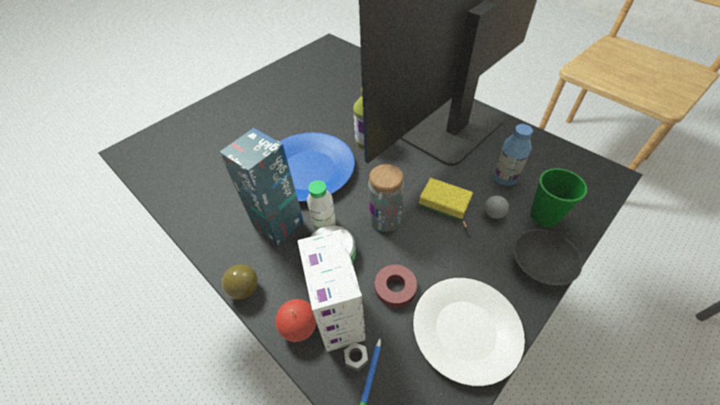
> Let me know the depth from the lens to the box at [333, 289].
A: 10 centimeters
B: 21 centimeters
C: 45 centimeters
C
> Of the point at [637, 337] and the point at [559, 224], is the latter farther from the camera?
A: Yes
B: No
B
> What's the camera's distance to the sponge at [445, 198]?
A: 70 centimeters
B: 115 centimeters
A
